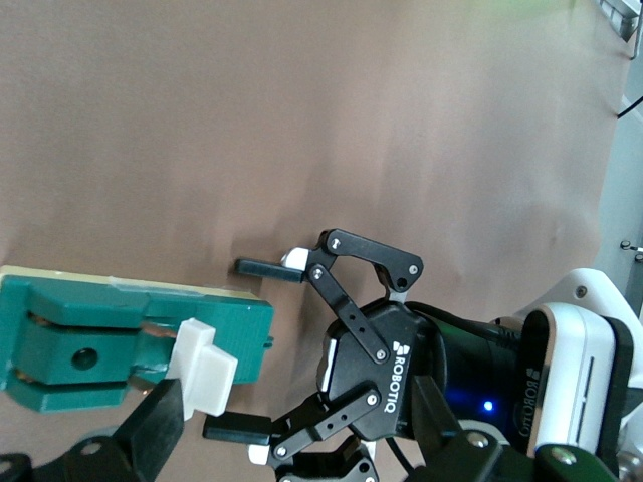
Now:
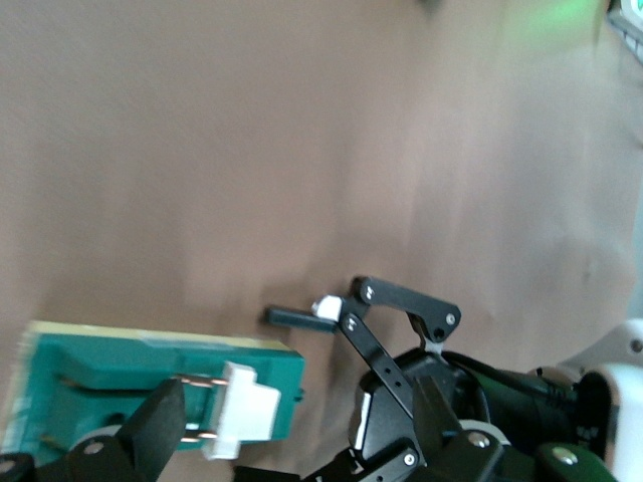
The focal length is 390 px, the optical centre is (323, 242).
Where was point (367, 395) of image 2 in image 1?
[333, 341]
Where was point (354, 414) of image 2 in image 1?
[321, 360]
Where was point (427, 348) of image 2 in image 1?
[391, 298]
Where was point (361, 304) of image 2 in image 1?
[328, 255]
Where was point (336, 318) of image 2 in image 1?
[303, 268]
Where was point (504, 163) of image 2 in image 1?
[476, 126]
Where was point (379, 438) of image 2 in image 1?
[344, 380]
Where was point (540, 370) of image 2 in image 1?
[498, 320]
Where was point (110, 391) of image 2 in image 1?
[79, 328]
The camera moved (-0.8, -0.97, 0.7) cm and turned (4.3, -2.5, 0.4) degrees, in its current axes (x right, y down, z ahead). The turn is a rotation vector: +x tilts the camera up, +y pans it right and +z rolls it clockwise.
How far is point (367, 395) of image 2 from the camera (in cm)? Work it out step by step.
Same point in image 1: (333, 341)
Lens distortion: small
With the camera's turn undone = (333, 341) rotated by (-4.3, 2.5, -0.4) degrees = (351, 373)
Parallax in y = 373 - 395 = -22 px
Pixels from centre = 373 - 242 = 131 px
Depth = (focal length × move down - pixels from centre × move ahead) / parallax = (390 × (-0.97) - 131 × 0.7) / (-22) = (-378.3 - 91.7) / (-22) = -470 / (-22) = 21.4 cm
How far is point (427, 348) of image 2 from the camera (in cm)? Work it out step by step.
Same point in image 1: (391, 298)
Lens distortion: small
With the camera's turn undone = (391, 298) rotated by (-4.3, 2.5, -0.4) degrees = (410, 328)
Parallax in y = 328 - 348 = -20 px
Pixels from centre = 328 - 242 = 86 px
Depth = (focal length × move down - pixels from centre × move ahead) / parallax = (390 × (-0.97) - 86 × 0.7) / (-20) = (-378.3 - 60.2) / (-20) = -438.5 / (-20) = 21.9 cm
